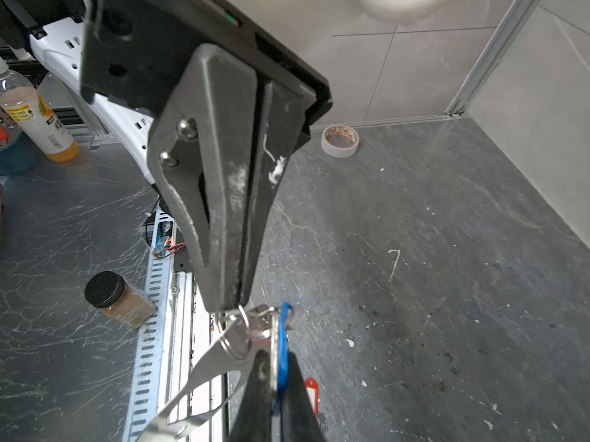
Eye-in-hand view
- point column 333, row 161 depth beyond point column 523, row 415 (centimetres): 24.1
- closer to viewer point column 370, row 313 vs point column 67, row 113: point column 370, row 313
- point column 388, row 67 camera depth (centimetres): 66.3
